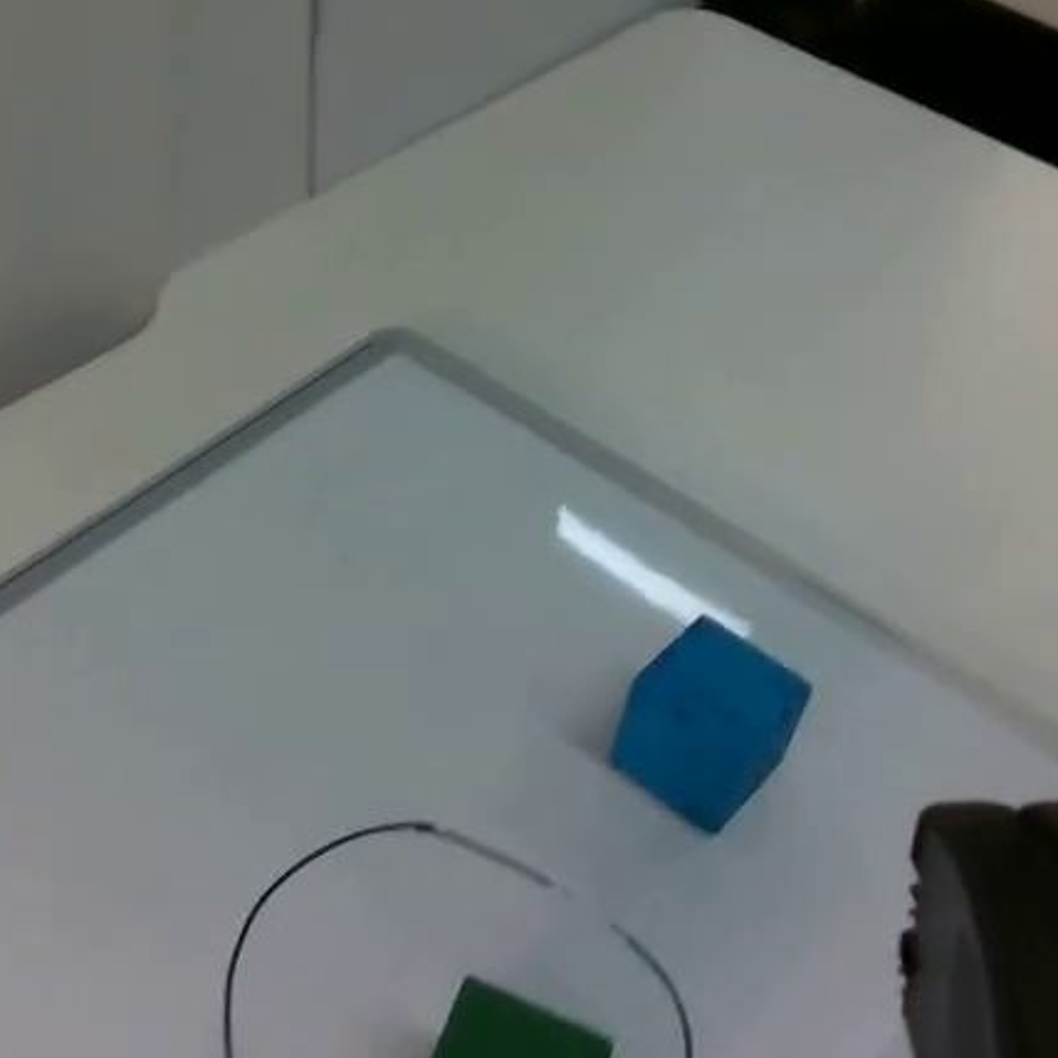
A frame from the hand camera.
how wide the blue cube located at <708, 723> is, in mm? 60 millimeters or so.
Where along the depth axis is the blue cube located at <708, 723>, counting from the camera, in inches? I'd estimate 21.5 inches.
